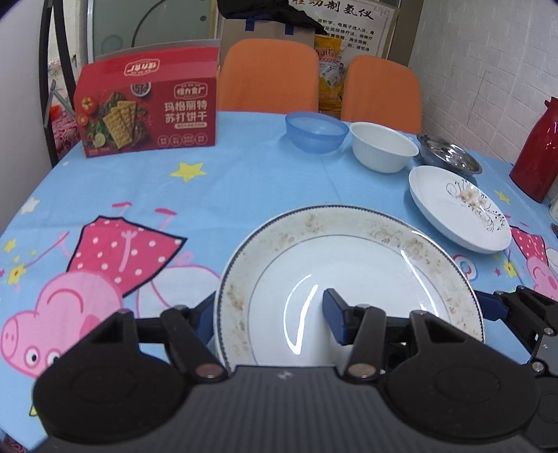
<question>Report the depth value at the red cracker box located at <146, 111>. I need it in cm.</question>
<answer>29.9cm</answer>
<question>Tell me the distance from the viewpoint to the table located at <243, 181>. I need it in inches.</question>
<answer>12.1in</answer>
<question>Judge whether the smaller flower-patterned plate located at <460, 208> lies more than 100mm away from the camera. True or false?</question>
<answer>true</answer>
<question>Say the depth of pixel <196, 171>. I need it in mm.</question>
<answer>311mm</answer>
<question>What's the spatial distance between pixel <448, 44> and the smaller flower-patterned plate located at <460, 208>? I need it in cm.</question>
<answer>104.8cm</answer>
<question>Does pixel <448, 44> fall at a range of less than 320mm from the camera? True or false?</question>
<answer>false</answer>
